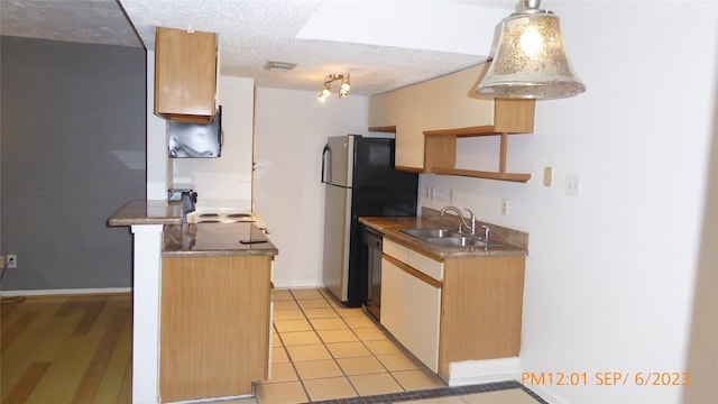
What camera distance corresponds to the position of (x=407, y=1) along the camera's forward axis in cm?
300

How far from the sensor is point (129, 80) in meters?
4.68

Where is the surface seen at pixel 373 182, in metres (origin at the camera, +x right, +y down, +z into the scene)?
(0.13, -0.18, 4.88)

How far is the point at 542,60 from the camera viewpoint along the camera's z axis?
1.53 meters

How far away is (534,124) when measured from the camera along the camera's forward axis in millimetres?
3223

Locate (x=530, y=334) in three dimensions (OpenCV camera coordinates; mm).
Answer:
(1059, 823, 3250)

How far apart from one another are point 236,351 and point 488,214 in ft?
6.44

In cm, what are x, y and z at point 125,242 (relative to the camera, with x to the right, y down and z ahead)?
(-213, 37, 479)

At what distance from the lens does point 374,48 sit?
3.12 meters

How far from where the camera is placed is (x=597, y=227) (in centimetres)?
273

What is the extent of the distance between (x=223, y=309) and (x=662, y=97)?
243cm

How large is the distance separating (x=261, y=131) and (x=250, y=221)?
4.34ft

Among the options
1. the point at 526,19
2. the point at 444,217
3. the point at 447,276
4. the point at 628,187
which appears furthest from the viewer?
the point at 444,217

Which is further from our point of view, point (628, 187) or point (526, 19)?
point (628, 187)

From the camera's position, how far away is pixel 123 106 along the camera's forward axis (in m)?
4.68

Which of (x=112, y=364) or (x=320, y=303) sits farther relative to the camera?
(x=320, y=303)

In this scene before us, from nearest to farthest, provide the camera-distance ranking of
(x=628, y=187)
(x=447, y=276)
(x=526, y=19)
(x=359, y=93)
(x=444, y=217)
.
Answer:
1. (x=526, y=19)
2. (x=628, y=187)
3. (x=447, y=276)
4. (x=444, y=217)
5. (x=359, y=93)

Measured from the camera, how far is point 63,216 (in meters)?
4.62

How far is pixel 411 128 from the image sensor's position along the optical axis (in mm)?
4352

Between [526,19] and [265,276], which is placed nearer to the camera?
[526,19]

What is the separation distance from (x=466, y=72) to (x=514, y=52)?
200cm

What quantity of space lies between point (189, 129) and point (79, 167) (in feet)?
3.85

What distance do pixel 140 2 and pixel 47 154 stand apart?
2.78 meters
